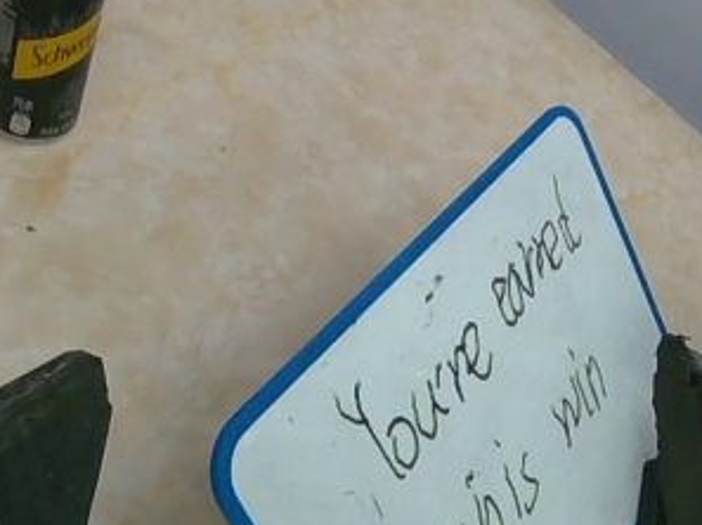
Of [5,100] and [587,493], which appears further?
[5,100]

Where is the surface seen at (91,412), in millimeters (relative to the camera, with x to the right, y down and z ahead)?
(-39, 23, 140)

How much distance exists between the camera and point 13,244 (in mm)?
488

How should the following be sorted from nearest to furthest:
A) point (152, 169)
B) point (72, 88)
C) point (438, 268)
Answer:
point (438, 268) < point (72, 88) < point (152, 169)

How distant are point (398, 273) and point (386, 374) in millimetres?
42

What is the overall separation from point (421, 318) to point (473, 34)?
1.527 ft

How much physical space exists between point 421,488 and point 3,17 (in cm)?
31.7

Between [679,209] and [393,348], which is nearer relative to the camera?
[393,348]

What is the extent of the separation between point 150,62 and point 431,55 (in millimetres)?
237

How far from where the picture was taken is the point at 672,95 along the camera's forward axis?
88.5cm

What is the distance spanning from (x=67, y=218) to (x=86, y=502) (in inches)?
15.61

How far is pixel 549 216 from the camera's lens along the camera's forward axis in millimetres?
461

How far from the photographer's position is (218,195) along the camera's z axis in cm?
56.3

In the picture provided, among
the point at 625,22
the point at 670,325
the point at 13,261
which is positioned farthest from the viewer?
the point at 625,22

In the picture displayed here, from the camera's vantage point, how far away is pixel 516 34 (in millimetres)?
811

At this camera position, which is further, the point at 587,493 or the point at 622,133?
the point at 622,133

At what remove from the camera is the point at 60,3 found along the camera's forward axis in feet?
1.518

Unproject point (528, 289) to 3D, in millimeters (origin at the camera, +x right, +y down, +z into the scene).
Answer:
(84, 13, 439)

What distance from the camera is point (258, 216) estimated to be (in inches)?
22.18

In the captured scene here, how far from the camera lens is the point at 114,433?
44.2 centimetres

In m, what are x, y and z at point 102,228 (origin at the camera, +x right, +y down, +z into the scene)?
(-0.138, -0.019, 0.515)

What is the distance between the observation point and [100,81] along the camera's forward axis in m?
0.588
